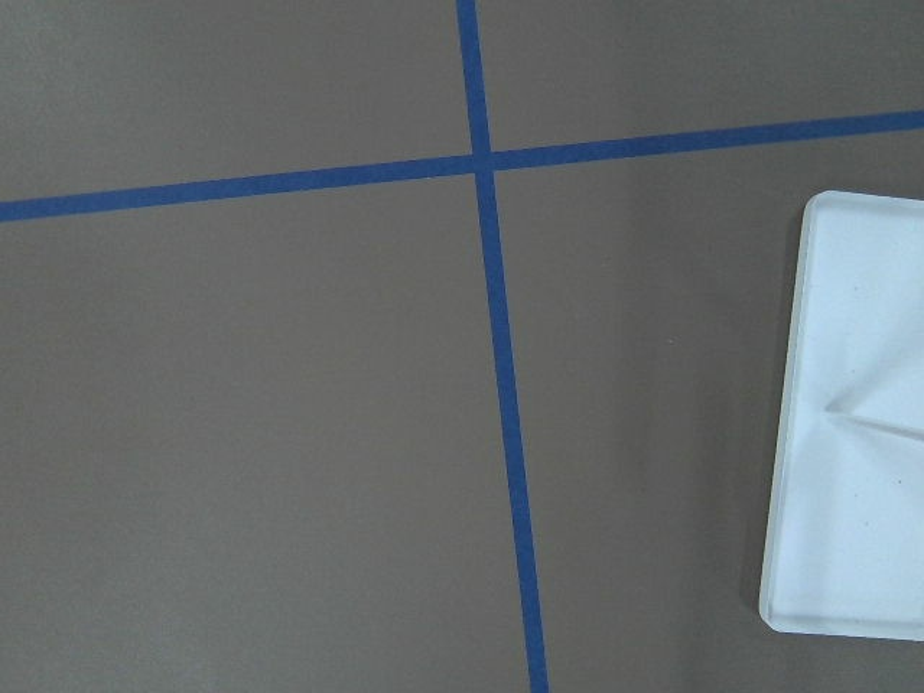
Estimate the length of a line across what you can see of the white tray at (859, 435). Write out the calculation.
True size ≈ 24.5 cm
Edge pixels: (841, 192), (841, 634)
Size in the image = 634 − 192 = 442 px
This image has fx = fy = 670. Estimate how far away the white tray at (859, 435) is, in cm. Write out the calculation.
Depth = focal length × true size / size in the image = 670 × 24.5 / 442 = 37.1 cm
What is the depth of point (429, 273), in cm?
35.9
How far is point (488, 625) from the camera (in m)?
0.371
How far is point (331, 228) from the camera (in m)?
0.355
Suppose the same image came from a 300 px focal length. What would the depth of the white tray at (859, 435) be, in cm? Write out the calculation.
Depth = focal length × true size / size in the image = 300 × 24.5 / 442 = 16.6 cm
